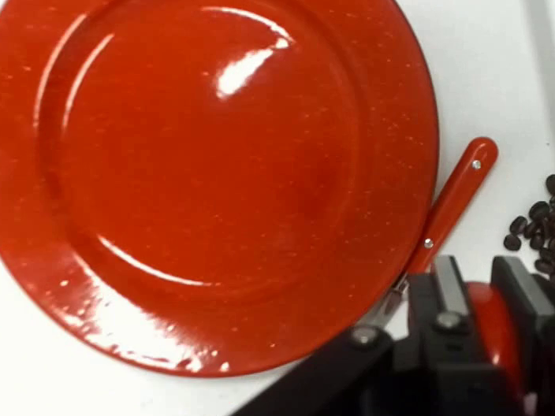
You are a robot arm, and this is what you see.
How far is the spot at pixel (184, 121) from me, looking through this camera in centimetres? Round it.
~34 centimetres
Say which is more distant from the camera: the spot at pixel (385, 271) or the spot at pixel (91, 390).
the spot at pixel (91, 390)
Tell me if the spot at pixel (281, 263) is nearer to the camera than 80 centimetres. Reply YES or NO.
YES
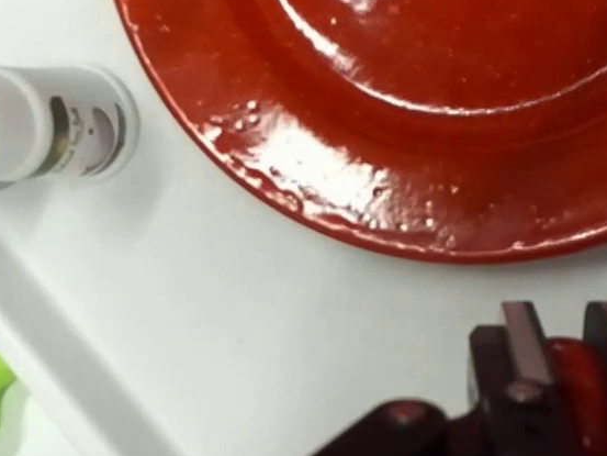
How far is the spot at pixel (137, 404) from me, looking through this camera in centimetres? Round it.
~34 centimetres
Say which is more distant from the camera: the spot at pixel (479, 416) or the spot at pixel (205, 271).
the spot at pixel (205, 271)
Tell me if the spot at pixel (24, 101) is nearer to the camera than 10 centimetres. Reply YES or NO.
NO
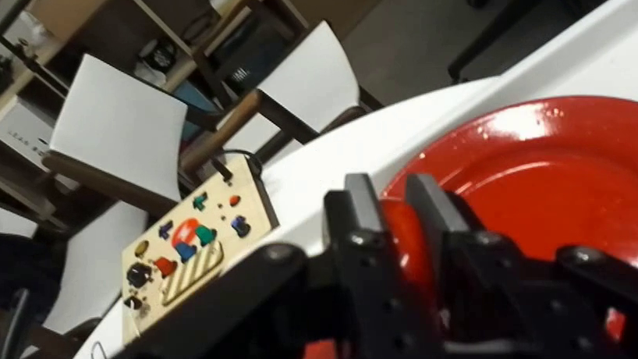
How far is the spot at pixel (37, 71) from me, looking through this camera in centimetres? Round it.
~173 centimetres
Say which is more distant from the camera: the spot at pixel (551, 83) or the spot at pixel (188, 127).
the spot at pixel (188, 127)
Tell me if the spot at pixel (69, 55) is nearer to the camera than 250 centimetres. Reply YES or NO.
YES
